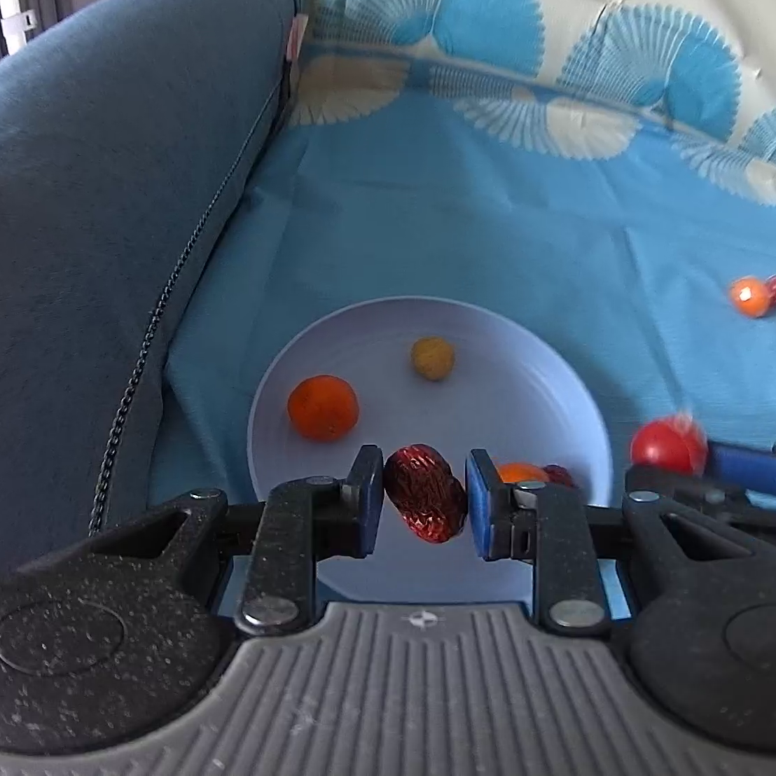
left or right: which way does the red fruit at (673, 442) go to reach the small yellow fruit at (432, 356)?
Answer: Left
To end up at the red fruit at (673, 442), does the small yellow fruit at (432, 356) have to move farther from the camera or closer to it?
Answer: Closer
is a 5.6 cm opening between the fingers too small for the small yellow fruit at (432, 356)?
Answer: No
